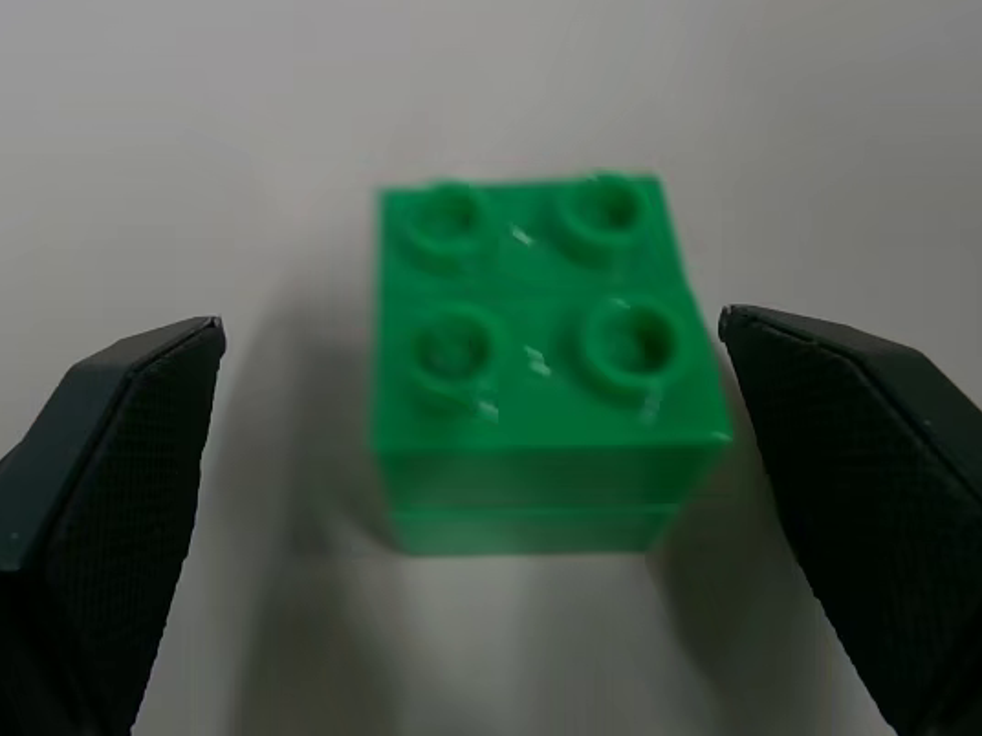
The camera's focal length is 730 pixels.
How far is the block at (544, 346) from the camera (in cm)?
7.2
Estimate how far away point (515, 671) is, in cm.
8.7
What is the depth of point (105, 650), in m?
0.063
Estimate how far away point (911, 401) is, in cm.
6.6
